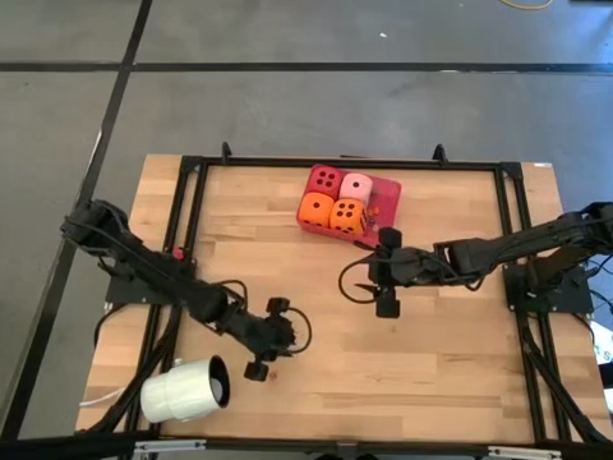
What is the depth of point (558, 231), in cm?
67.3
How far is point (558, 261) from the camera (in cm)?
83.6
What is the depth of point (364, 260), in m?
0.89
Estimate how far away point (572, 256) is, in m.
0.79
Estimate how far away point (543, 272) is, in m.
0.89
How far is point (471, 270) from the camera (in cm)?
72.3
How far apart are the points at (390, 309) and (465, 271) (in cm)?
17.7
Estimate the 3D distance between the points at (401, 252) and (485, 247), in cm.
15.0
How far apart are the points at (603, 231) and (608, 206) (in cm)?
4.5
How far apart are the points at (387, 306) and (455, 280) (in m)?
0.15
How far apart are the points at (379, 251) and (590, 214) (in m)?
0.39
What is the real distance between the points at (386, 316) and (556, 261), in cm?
37.4
